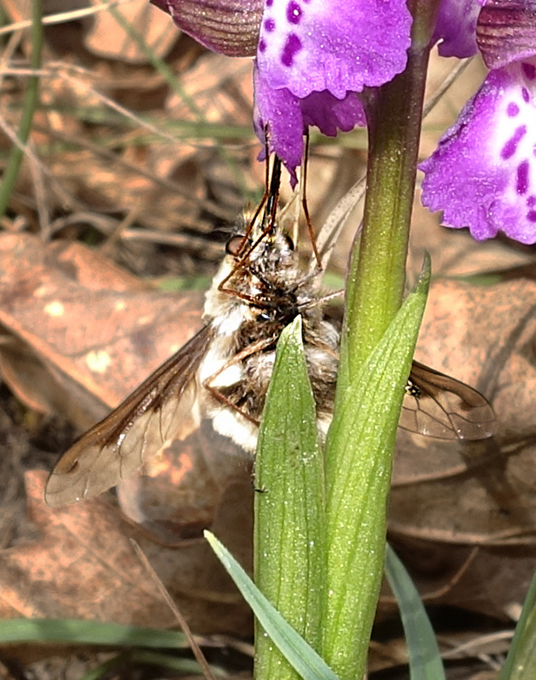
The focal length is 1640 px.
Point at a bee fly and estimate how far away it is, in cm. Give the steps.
Pixel: (246, 368)
Opposite edges: (55, 467), (477, 392)
Apparent size = √((477 - 55)² + (467 - 392)²) = 429 px
True size ≈ 2.4 cm
Depth = focal length × true size / apparent size = 1640 × 2.4 / 429 = 9.2 cm
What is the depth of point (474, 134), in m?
0.08
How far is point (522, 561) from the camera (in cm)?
11.1
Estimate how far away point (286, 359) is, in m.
0.08
